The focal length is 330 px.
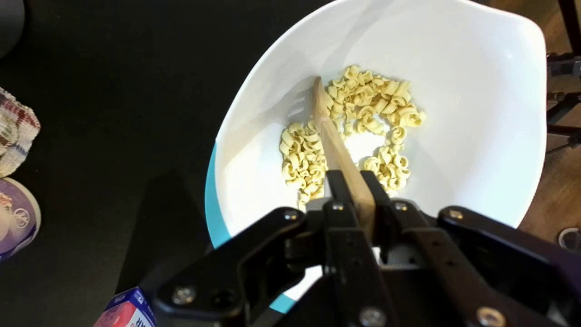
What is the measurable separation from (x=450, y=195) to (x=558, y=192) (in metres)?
1.281

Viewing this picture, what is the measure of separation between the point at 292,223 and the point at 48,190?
44.2cm

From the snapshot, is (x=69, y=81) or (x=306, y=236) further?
(x=69, y=81)

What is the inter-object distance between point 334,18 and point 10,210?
415 millimetres

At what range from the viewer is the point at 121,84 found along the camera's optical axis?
40.7cm

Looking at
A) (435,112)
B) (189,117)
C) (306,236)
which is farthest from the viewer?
(189,117)

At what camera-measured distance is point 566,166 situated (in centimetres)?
128.7

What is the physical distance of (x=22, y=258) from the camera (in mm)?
445

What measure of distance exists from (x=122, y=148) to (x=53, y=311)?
25.8 centimetres

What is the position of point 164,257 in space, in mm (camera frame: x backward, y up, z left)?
(-462, -129, 178)

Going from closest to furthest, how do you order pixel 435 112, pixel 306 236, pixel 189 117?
pixel 306 236 → pixel 435 112 → pixel 189 117

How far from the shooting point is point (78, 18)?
1.268ft

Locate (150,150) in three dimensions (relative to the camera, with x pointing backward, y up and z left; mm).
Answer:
(-428, 18, 183)

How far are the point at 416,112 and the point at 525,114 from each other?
117 millimetres

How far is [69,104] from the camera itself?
406mm

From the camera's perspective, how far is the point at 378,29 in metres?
0.320

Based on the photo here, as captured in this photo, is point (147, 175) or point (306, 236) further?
point (147, 175)

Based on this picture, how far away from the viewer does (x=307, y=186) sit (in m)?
0.410

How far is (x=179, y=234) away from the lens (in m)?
0.457

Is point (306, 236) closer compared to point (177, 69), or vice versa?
point (306, 236)

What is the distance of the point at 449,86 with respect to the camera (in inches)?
14.07

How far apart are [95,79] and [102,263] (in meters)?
0.246

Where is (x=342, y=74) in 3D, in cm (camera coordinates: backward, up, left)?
(-39.5, 10.7, -5.8)
